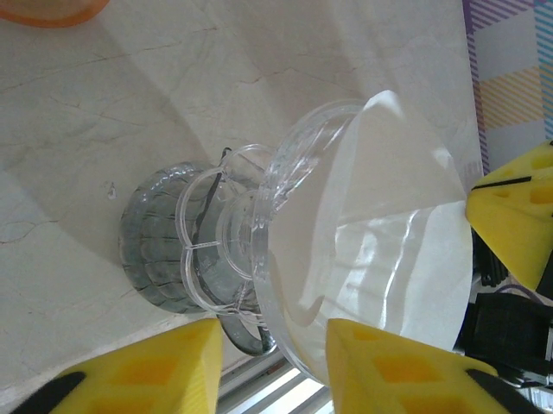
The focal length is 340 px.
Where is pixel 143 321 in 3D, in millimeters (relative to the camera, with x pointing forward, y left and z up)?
(243, 93, -82)

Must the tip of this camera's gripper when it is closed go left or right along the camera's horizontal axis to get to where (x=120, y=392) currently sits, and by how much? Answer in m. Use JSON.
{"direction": "left", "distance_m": 0.027}

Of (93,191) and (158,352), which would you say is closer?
(158,352)

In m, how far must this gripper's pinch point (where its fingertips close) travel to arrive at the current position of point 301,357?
0.017

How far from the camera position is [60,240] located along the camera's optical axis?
214mm

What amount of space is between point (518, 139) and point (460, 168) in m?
0.149

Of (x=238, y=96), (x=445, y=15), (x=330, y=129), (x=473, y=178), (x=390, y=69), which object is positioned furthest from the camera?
(x=473, y=178)

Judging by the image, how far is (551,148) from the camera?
0.453ft

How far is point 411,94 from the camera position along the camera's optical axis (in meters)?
0.456

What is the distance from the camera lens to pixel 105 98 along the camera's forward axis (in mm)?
231

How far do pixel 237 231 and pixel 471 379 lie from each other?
125 mm

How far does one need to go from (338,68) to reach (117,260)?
0.295 m

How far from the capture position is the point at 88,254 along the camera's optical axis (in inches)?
8.79

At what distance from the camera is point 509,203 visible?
0.402 feet

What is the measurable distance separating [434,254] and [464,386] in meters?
0.104

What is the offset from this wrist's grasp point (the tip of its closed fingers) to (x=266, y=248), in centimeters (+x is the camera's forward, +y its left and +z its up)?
(0.9, 0.2, 2.3)

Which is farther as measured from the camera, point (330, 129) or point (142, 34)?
point (142, 34)

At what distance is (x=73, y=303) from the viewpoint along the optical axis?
0.217 m

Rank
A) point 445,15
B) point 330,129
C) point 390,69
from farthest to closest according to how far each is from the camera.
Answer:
point 445,15, point 390,69, point 330,129

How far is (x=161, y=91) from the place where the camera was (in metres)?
0.254

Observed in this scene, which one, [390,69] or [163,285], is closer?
[163,285]

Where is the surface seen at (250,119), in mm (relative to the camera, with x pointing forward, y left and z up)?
(301, 19, 79)

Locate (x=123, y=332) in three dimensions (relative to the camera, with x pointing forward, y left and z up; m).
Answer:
(0.236, 0.103, -0.087)

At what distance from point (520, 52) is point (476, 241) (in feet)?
1.058

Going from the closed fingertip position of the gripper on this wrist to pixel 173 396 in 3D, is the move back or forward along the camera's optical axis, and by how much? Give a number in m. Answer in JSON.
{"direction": "back", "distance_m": 0.037}

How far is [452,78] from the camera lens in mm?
524

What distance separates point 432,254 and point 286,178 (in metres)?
0.086
